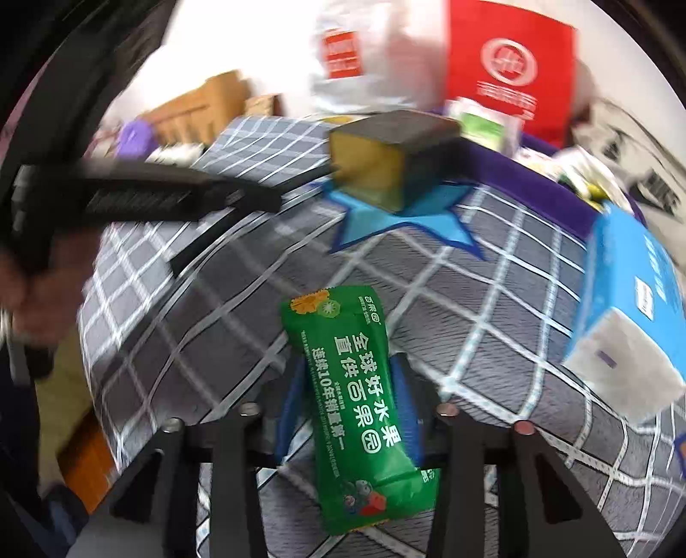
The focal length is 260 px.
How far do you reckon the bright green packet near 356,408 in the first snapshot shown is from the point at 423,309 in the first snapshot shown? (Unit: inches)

Straight line: 2.7 in.

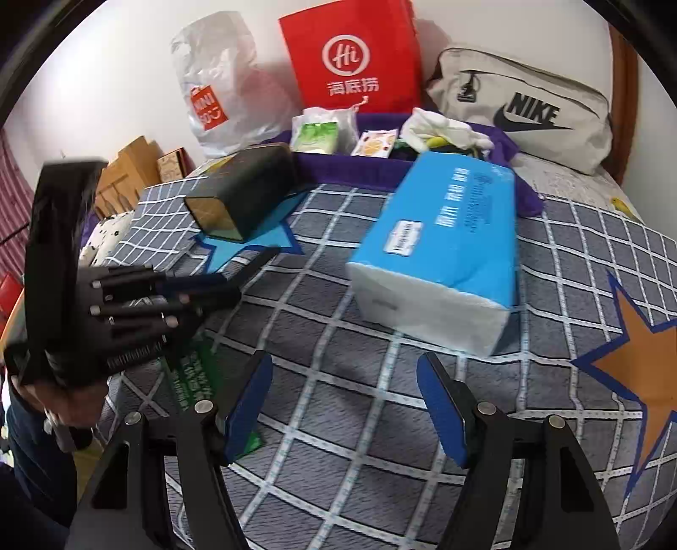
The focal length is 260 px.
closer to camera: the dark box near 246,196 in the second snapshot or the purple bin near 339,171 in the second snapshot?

Closer: the dark box

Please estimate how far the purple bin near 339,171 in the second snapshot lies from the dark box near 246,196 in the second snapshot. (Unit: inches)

Roughly 4.3 in in a straight line.

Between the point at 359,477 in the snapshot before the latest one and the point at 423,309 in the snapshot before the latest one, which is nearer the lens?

That would be the point at 359,477 in the snapshot before the latest one.

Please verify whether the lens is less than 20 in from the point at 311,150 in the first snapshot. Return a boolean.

True

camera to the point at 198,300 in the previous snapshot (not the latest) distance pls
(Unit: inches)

I'd estimate 5.9 in.

